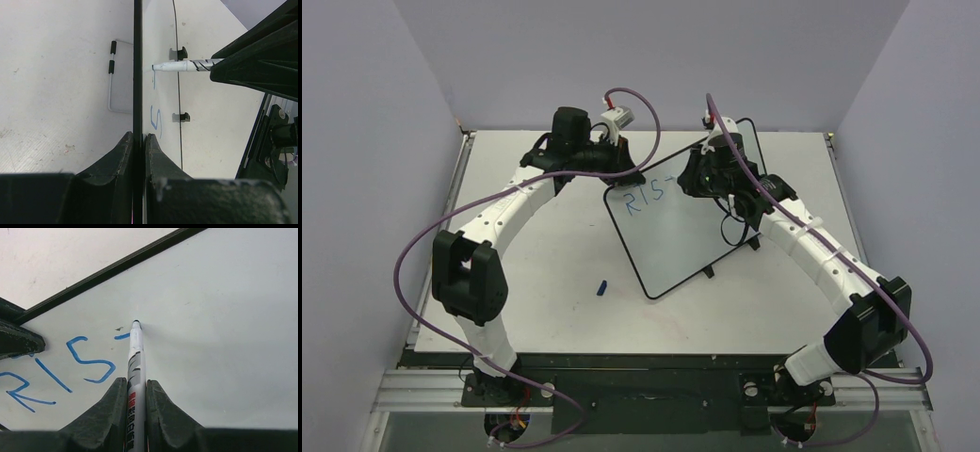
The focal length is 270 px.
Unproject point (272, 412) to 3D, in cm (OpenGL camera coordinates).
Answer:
(11.2, -6.5, -24.4)

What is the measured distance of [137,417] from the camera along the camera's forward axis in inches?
4.20

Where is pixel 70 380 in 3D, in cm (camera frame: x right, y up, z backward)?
(-6.1, -3.1, -20.8)

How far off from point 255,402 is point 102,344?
14.2 cm

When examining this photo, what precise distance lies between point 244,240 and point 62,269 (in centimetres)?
38.7

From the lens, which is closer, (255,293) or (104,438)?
(104,438)

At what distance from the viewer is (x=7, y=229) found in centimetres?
53.0

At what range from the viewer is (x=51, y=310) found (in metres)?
0.17

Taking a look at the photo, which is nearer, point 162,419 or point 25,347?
point 162,419

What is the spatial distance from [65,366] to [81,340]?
0.03m

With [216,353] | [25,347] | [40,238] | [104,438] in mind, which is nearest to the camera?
[104,438]

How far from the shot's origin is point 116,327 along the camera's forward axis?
0.595 ft

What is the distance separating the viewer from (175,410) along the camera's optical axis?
95 millimetres

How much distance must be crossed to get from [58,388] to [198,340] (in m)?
0.11

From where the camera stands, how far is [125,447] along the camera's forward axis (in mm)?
95

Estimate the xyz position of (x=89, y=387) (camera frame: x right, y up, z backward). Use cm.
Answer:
(-4.7, -3.8, -21.4)

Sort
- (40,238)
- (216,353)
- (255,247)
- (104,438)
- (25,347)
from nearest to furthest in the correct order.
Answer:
(104,438)
(255,247)
(25,347)
(216,353)
(40,238)

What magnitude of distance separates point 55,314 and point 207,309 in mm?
98

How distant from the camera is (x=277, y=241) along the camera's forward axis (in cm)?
15.5

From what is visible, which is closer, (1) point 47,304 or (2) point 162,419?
(2) point 162,419

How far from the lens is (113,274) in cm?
15.9

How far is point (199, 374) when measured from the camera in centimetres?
21.0

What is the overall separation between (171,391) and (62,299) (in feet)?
0.37
